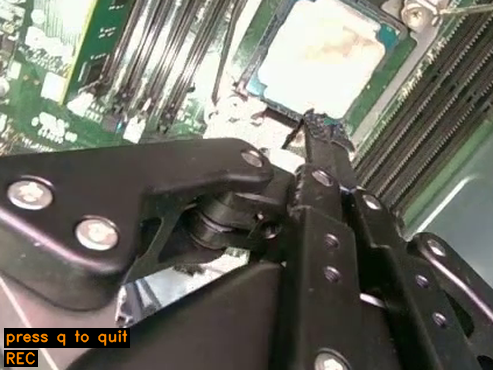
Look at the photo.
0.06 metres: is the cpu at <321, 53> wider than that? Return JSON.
{"result": false}
